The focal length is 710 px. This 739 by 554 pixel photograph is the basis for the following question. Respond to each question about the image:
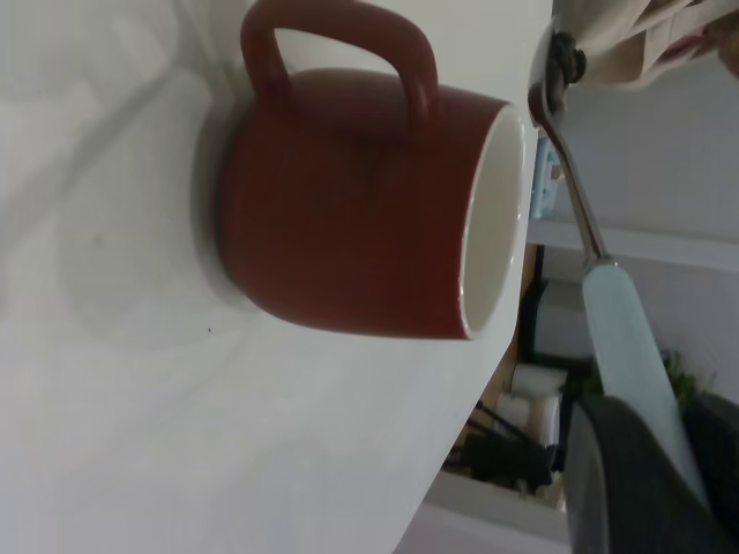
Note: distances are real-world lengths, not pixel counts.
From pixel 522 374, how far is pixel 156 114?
3813 millimetres

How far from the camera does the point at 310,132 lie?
22.1cm

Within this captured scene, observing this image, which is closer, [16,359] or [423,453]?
[16,359]

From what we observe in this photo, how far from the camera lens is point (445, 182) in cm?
20.8

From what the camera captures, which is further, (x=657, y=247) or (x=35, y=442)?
(x=657, y=247)

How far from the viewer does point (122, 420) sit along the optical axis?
0.22m

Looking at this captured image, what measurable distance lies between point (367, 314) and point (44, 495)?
0.347 feet

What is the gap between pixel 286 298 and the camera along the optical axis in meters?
0.24

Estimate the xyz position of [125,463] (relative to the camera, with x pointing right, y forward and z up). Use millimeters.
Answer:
(-79, 223, -56)

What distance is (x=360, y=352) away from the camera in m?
0.39

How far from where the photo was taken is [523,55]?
0.65 meters

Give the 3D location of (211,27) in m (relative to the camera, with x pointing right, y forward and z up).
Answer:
(-0.053, 0.226, 0.082)

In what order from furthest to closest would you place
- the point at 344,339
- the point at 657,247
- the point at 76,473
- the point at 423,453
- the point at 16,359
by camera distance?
the point at 657,247 → the point at 423,453 → the point at 344,339 → the point at 76,473 → the point at 16,359

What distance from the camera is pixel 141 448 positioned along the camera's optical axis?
22.9 centimetres

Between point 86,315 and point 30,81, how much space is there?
0.06m

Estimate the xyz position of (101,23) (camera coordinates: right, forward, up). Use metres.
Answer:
(-0.071, 0.184, 0.068)

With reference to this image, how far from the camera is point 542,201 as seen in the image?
156.8 centimetres

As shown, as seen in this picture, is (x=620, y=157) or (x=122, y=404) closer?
(x=122, y=404)

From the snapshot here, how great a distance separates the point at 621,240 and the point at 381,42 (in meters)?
1.49

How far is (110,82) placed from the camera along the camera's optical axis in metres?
0.19

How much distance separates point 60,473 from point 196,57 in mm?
130

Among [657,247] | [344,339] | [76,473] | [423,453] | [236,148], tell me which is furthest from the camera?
[657,247]

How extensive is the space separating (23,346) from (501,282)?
164 mm
